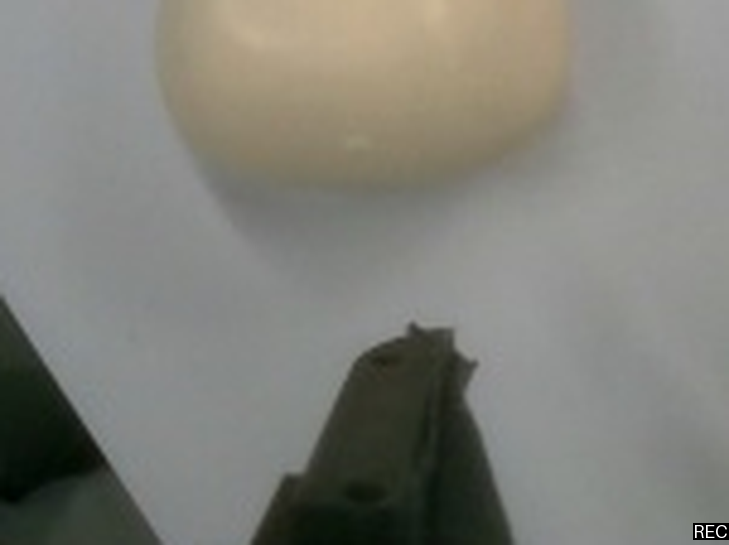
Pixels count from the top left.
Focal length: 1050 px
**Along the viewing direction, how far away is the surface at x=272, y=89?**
About 4.8in

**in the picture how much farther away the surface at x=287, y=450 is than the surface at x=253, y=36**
About 1.1in

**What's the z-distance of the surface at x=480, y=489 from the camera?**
About 5.6in

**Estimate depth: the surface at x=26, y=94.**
About 6.2in

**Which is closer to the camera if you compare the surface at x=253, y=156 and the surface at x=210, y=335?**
The surface at x=253, y=156

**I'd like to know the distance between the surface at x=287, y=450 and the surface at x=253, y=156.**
About 1.7in

